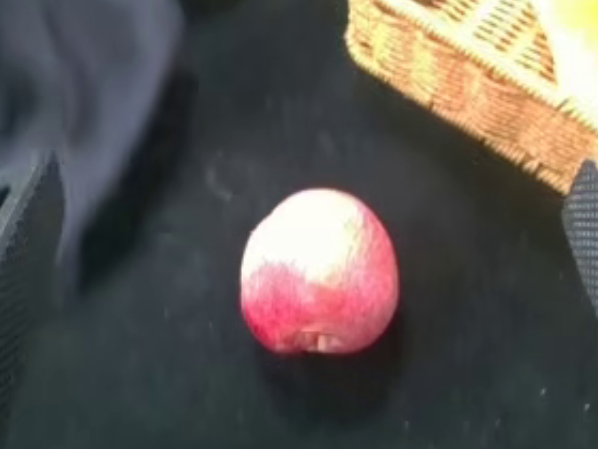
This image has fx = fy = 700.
the peach aperture needed: 0.066 m.
the peach depth (from camera): 0.275 m.
